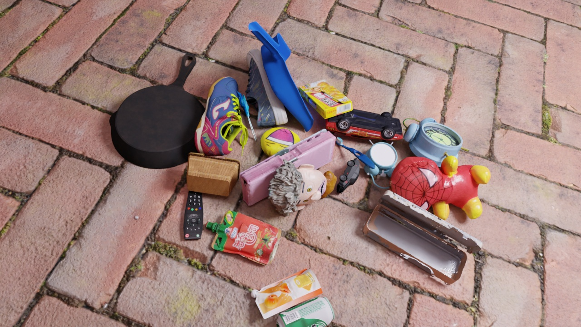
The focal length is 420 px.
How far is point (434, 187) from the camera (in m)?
0.87
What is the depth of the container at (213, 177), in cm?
88.8
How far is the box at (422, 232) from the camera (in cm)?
86.4
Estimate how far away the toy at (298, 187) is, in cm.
87.9
